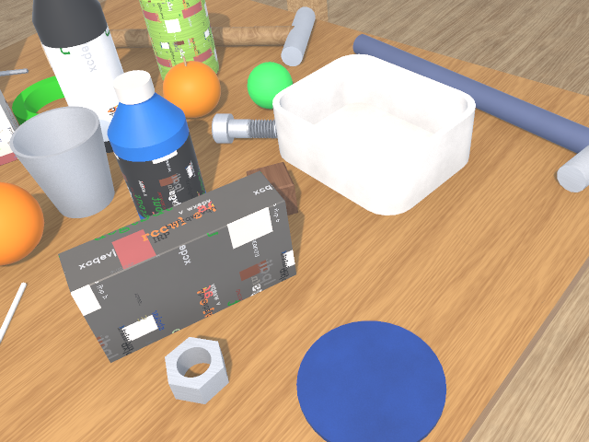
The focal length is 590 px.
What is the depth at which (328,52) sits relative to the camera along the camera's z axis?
747mm

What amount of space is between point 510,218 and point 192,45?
15.86 inches

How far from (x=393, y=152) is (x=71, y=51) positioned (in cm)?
32.3

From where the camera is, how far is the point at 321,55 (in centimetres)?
74.2

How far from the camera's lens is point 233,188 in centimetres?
44.1

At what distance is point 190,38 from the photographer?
0.67 m

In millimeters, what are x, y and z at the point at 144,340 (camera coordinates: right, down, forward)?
(-113, 89, 440)

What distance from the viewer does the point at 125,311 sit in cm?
41.4

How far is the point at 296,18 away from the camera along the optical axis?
0.77 m

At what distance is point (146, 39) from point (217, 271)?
0.47 metres

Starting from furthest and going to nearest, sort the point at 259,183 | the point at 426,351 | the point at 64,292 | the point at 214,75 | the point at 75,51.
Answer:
the point at 214,75, the point at 75,51, the point at 64,292, the point at 259,183, the point at 426,351

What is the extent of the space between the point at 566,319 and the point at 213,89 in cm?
118.2

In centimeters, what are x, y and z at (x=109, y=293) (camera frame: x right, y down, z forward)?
(-12.5, 4.9, 39.6)

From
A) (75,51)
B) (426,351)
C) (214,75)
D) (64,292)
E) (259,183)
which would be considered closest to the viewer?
(426,351)

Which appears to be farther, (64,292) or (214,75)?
(214,75)

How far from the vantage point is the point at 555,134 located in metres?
0.55

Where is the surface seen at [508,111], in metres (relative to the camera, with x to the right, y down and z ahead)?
(0.213, -0.108, 0.583)

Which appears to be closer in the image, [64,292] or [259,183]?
[259,183]

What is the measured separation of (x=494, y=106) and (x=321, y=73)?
0.18 meters

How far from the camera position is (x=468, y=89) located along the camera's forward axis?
2.010 feet

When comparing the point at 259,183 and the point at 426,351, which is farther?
the point at 259,183

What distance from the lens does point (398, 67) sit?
589mm

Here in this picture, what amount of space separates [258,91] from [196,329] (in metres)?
0.29
